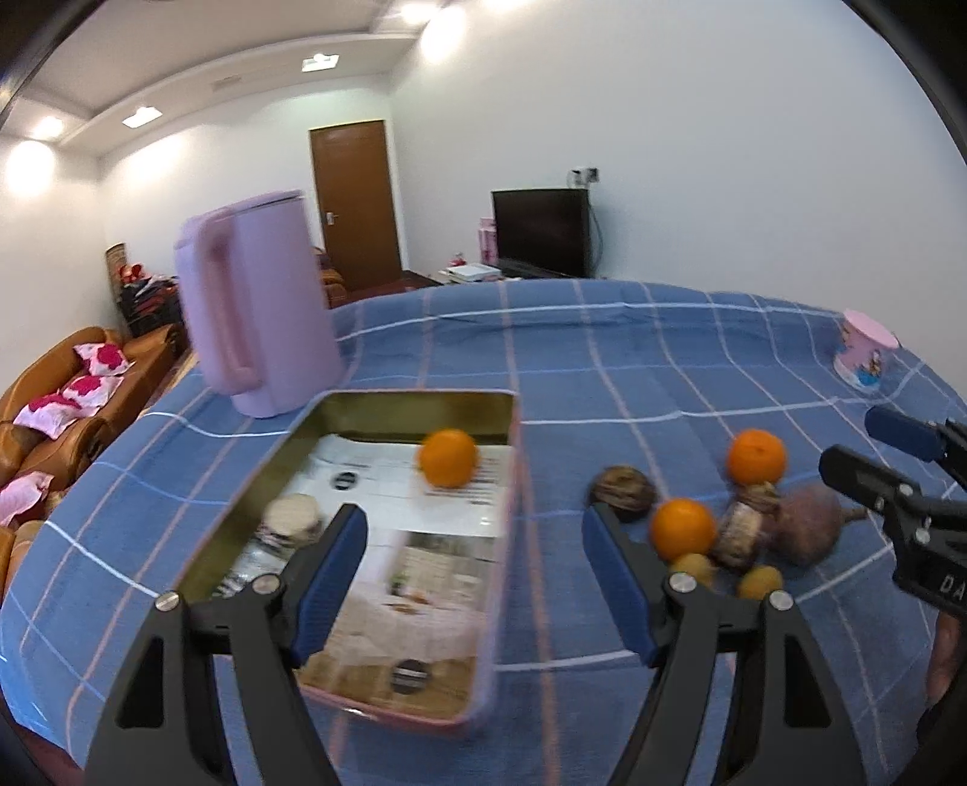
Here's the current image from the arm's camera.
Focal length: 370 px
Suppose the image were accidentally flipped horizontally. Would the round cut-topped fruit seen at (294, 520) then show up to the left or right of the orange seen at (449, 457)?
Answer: Right.
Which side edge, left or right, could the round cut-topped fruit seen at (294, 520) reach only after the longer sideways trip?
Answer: Right.
